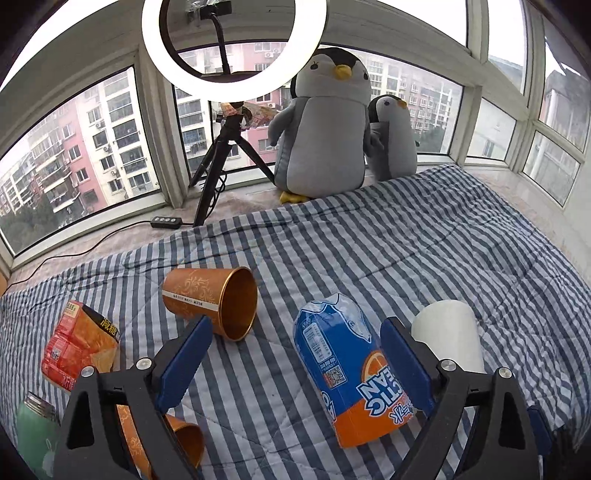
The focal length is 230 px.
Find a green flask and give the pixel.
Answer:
[33, 432]

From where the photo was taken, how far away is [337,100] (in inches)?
12.11

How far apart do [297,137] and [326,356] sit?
1.112ft

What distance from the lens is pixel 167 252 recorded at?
29.8 centimetres

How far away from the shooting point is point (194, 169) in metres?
0.414

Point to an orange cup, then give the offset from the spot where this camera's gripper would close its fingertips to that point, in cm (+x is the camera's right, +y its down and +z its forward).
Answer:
(214, 299), offset (-6.6, 0.5, 4.3)

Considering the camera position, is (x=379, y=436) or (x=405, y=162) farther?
(x=405, y=162)

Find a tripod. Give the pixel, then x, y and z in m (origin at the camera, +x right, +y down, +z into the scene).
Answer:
(230, 130), at (-0.095, -0.173, 0.286)

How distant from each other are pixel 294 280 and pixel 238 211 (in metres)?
0.180

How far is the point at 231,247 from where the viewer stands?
1.001 ft

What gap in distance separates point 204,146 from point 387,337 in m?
0.448

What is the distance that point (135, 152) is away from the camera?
34.1cm

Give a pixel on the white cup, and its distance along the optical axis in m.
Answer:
[447,332], 0.150 m

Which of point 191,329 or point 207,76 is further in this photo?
point 207,76

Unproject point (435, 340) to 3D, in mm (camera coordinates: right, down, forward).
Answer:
(116, 75, 153)

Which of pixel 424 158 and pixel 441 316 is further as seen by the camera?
pixel 424 158

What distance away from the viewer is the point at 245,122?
0.938ft

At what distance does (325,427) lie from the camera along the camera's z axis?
0.499 feet

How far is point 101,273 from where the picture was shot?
0.858ft

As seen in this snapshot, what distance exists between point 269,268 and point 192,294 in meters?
0.113

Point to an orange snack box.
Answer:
(81, 343)

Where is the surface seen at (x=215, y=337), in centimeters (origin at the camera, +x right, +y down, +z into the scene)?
(-8.4, 9.0, 21.3)
